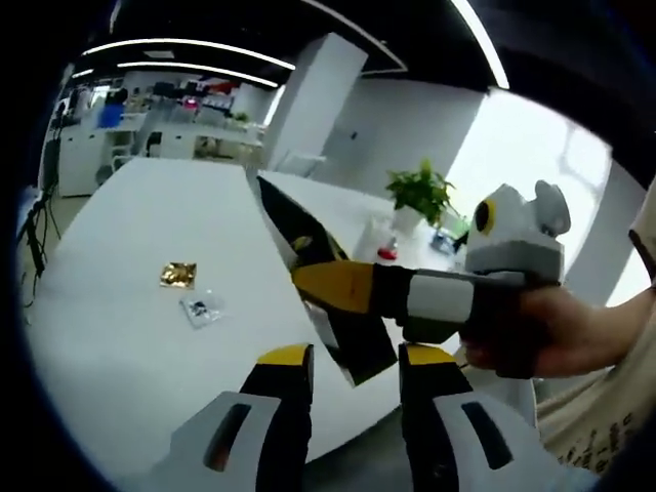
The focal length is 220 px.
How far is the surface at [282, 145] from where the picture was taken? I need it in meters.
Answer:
2.432 m.
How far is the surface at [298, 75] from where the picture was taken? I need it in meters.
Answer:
2.043 m.
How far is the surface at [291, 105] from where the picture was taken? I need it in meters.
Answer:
2.146 m.
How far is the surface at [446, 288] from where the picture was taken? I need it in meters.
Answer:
0.092 m.
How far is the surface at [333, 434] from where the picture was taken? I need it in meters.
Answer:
0.189 m.
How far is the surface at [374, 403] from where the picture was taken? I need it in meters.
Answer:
0.247 m.
